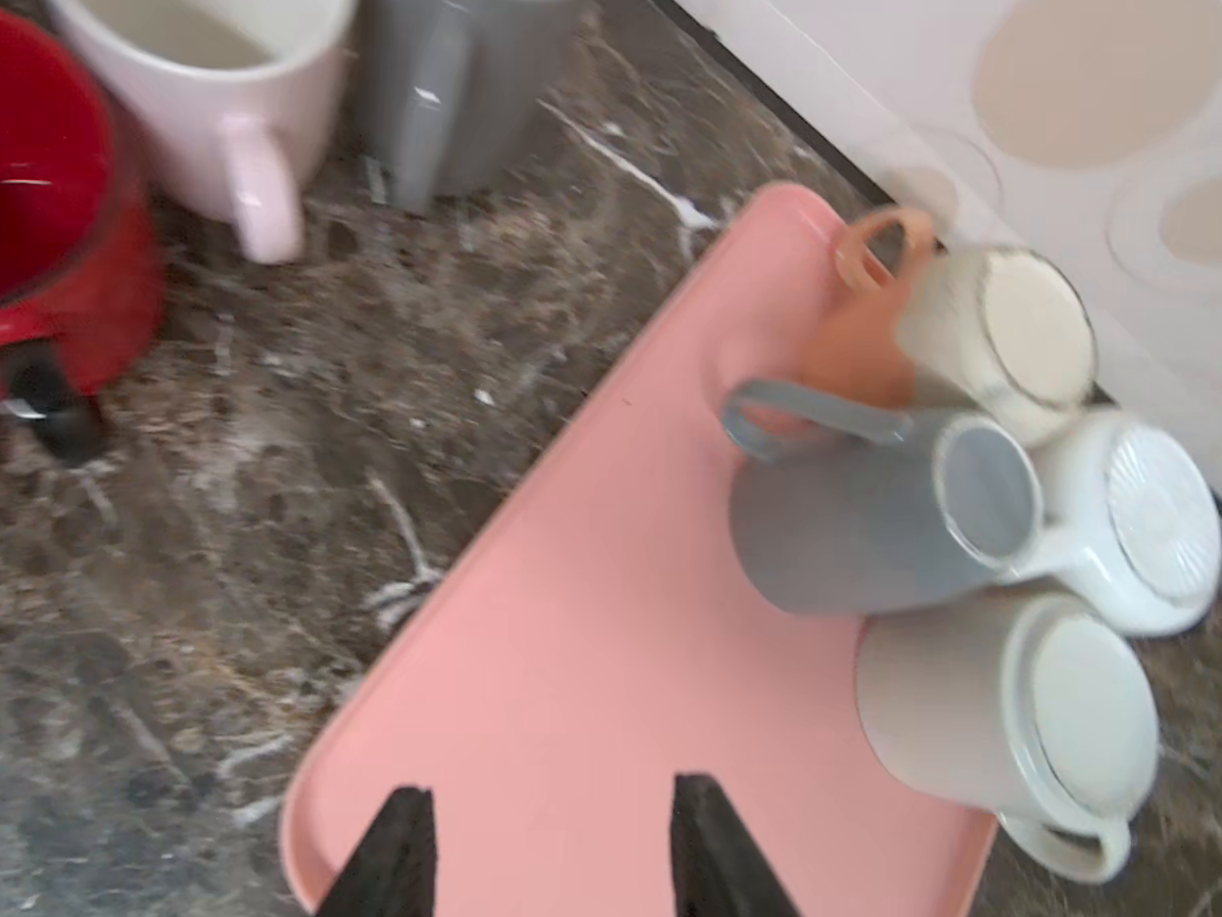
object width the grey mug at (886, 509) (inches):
3.0
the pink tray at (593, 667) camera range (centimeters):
28.4
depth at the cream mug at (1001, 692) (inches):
10.2
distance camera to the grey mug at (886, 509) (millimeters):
247
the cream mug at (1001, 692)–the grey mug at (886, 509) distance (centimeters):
8.3
